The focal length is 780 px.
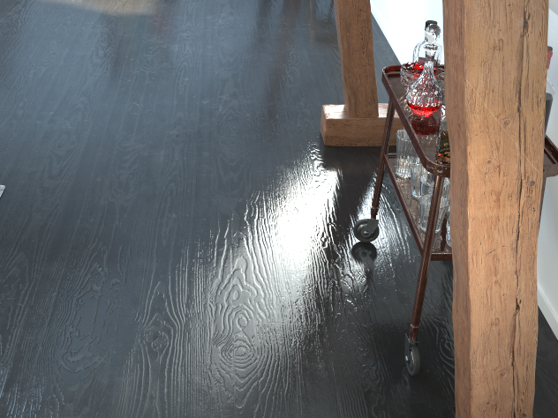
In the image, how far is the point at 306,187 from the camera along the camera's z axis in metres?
3.46

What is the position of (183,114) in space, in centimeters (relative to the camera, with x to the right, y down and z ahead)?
(-50, -50, 408)

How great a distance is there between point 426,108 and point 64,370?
54.0 inches

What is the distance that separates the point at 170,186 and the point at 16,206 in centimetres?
65

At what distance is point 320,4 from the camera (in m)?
5.85

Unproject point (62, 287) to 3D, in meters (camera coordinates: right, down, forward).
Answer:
(-0.77, 0.28, 2.79)

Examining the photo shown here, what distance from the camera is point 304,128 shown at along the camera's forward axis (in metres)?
3.98

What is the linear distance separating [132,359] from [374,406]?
2.51 feet

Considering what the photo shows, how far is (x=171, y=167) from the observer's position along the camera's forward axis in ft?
11.7

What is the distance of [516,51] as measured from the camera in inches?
54.4

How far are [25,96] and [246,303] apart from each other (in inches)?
85.0

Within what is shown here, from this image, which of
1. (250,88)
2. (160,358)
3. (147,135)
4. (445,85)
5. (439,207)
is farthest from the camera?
(250,88)

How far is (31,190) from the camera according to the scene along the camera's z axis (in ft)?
11.1

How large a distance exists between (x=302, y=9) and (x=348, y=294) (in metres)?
3.43

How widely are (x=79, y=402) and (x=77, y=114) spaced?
2.07m

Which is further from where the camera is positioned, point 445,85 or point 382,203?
point 382,203

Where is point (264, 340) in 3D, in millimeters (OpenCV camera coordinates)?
(-48, 430, 2585)

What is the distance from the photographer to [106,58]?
475cm

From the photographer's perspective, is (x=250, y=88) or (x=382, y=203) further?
(x=250, y=88)

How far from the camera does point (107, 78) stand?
4472 mm

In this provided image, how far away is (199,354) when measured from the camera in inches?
99.2

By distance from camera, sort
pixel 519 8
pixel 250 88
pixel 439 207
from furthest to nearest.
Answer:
1. pixel 250 88
2. pixel 439 207
3. pixel 519 8

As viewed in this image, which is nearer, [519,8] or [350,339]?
[519,8]
